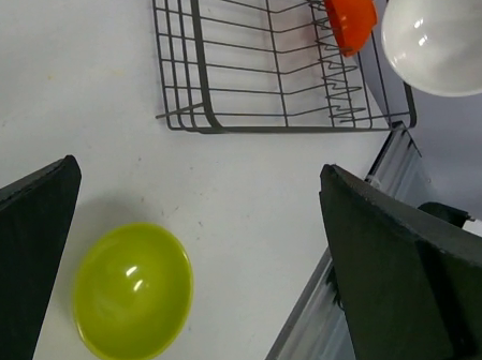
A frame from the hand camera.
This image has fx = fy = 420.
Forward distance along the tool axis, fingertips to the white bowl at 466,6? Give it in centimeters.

22 centimeters from the fingertips.

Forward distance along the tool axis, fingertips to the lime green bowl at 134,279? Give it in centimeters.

5 centimeters from the fingertips.

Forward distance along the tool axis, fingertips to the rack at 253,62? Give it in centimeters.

35 centimeters from the fingertips.

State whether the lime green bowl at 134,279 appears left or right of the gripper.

Left!

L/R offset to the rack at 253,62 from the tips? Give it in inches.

2 inches right or so.

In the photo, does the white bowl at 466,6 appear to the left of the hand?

No.

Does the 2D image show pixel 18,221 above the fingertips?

No.

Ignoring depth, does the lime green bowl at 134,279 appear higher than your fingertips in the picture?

No.

